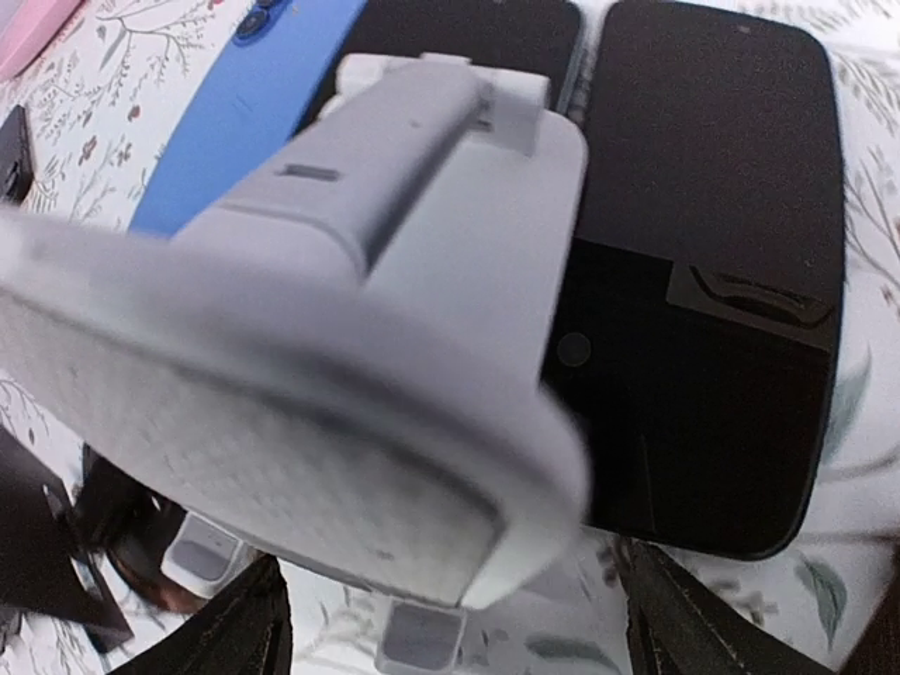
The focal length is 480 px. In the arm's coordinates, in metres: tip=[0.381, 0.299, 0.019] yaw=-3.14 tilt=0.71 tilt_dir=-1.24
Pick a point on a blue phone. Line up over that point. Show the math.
Blue phone: at (245, 111)
Where the gripper would land: (470, 567)
Offset right in the image ≈ -0.075 m
Offset up in the image ≈ 0.140 m
Image right, in the arm's axes = (cos(yaw), sin(yaw)) = (cos(-3.14), sin(-3.14)) = (-1.000, -0.002)
Image up, in the arm's axes = (-sin(yaw), cos(yaw)) = (0.002, -1.000)
Move = offset right × image right + offset up × image up = -0.075 × (-1.000, -0.002) + 0.140 × (0.002, -1.000) = (0.075, -0.140) m
Target = tip + move = (0.381, 0.299) + (0.075, -0.140) = (0.456, 0.159) m
Distance to move = √(0.075² + (-0.140)²) = 0.159 m
Lined up before moving (within 0.02 m)? 0.159 ≥ 0.02, so no
